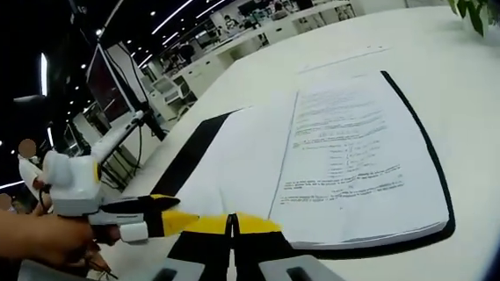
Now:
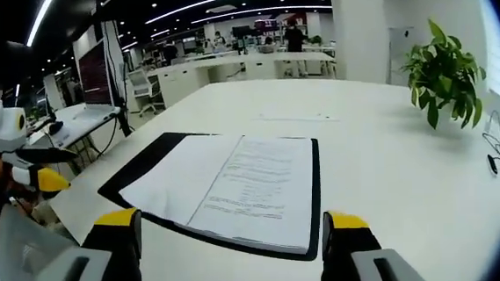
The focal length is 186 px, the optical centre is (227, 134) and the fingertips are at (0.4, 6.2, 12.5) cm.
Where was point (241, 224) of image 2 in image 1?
[350, 212]
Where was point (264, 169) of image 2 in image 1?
[345, 121]
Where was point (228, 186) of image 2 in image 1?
[306, 160]
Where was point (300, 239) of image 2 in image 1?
[441, 210]
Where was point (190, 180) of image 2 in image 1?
[249, 167]
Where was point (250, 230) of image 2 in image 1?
[367, 218]
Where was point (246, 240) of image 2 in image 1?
[370, 239]
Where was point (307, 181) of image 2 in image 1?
[408, 120]
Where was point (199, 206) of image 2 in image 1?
[274, 203]
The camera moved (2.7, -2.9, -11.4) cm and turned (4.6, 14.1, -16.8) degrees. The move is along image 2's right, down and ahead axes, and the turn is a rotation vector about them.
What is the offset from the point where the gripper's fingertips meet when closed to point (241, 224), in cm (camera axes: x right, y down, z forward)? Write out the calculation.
Same point in image 1: (350, 212)
Lens distortion: too large to triangulate
Depth by eye ≈ 25.2 cm
Right of the camera ≈ 2.0 cm
Down from the camera ≈ 13.3 cm
From the fingertips = (right, down, depth) - fingertips = (2.0, 13.3, 25.2) - (0.4, 6.2, 12.5) = (1.6, 7.1, 12.7) cm
Between the fingers? no
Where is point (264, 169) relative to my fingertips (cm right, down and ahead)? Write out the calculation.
Same point in image 1: (345, 121)
Lens distortion: too large to triangulate
Depth by eye ≈ 36.1 cm
Right of the camera ≈ 7.4 cm
Down from the camera ≈ 6.9 cm
From the fingertips = (right, down, depth) - fingertips = (7.4, 6.9, 36.1) - (0.4, 6.2, 12.5) = (7.0, 0.7, 23.6) cm
Between the fingers? no
